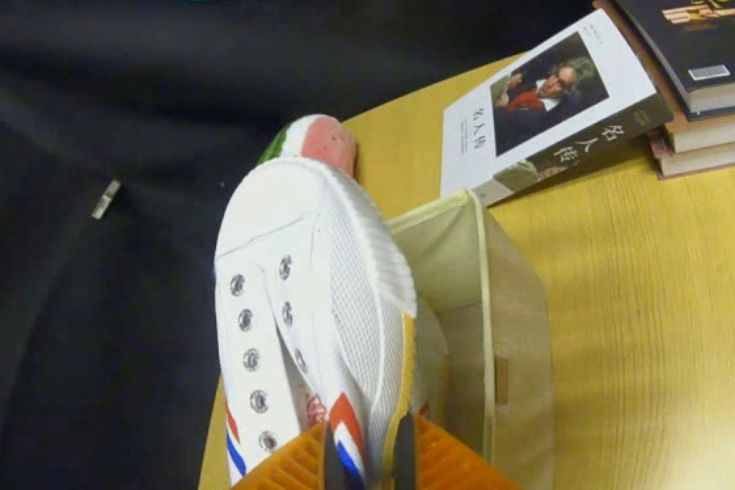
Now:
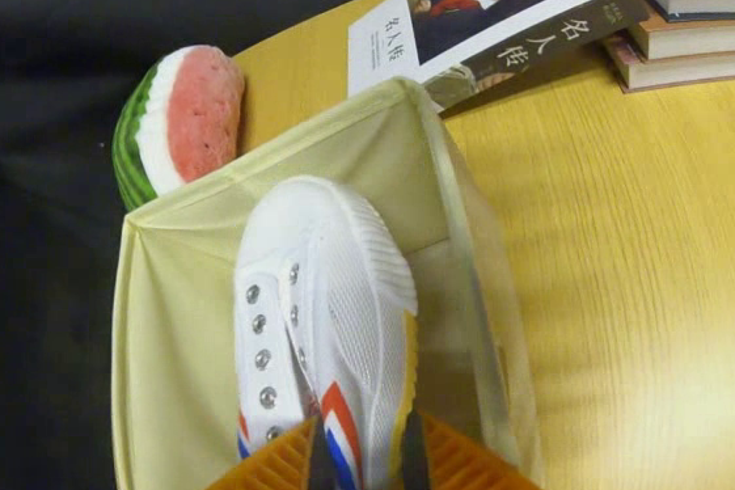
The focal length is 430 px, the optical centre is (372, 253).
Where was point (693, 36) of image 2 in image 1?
[713, 130]
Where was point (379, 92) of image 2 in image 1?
[452, 197]
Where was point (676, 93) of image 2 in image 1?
[703, 178]
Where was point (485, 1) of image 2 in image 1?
[548, 103]
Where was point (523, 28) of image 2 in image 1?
[573, 132]
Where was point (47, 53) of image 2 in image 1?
[178, 102]
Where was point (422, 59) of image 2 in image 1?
[498, 151]
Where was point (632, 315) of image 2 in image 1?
[638, 364]
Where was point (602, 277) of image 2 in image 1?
[619, 333]
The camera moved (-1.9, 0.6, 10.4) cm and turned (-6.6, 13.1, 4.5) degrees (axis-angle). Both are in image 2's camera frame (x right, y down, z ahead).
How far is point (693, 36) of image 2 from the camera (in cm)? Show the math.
Match in image 1: (713, 130)
Lens distortion: too large to triangulate
Estimated depth ≈ 20.4 cm
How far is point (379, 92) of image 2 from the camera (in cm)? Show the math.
Match in image 1: (452, 197)
Lens distortion: too large to triangulate
Estimated depth ≈ 16.9 cm
